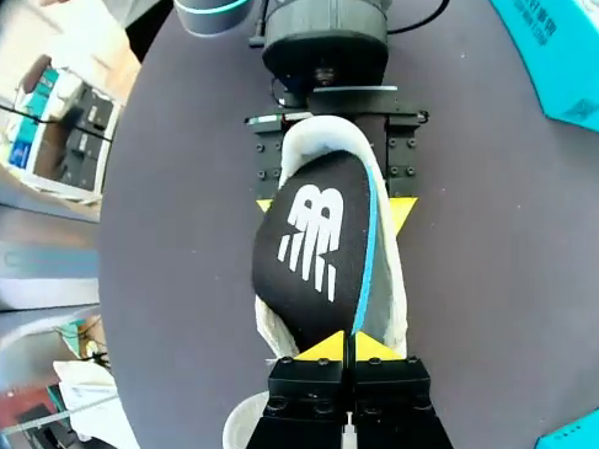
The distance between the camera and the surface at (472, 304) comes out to one hundred eighty-eight millimetres.
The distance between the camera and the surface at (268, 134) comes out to one hundred eighty-five millimetres.
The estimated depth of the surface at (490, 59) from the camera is two hundred six millimetres.
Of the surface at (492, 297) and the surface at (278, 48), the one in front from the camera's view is the surface at (278, 48).
